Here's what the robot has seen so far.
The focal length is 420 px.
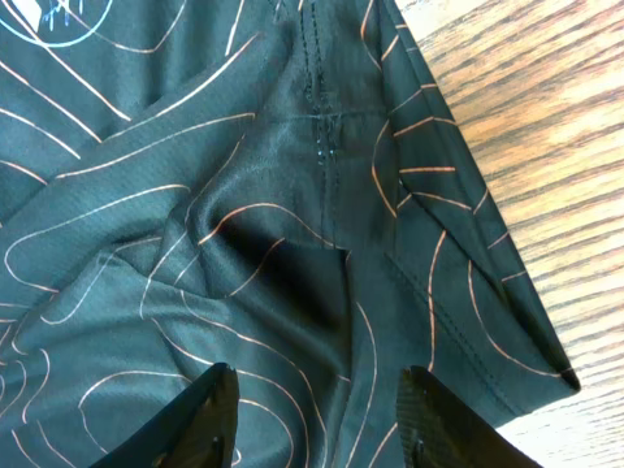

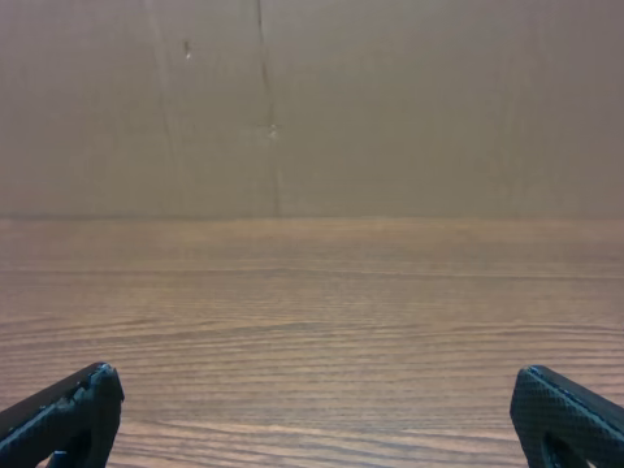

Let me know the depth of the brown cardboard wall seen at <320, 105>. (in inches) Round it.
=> The brown cardboard wall seen at <320, 105> sits about 22 inches away.
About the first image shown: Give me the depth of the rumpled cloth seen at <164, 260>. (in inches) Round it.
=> The depth is 5 inches.
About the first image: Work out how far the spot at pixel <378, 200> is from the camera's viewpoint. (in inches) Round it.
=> That's 5 inches.
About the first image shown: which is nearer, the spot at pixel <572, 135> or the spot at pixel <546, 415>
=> The closer one is the spot at pixel <572, 135>.
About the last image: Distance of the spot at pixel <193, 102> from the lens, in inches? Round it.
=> 23 inches, roughly.
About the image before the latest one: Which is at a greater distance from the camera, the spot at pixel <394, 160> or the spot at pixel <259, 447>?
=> My answer is the spot at pixel <259, 447>.
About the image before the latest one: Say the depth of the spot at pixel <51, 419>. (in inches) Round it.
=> Looks like 7 inches.
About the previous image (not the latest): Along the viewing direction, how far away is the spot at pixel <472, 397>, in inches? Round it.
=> Roughly 6 inches.
